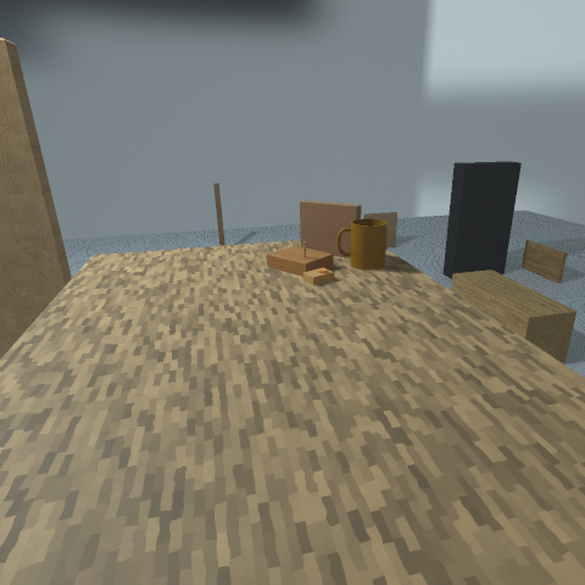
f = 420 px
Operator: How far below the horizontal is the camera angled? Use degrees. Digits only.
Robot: 21
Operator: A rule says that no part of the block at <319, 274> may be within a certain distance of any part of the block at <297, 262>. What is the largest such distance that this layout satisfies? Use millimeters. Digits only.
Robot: 14
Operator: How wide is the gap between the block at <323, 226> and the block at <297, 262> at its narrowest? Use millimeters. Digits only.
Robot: 63
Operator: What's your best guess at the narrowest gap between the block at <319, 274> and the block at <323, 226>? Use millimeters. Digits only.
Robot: 161
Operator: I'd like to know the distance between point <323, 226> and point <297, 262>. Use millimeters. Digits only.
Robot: 197
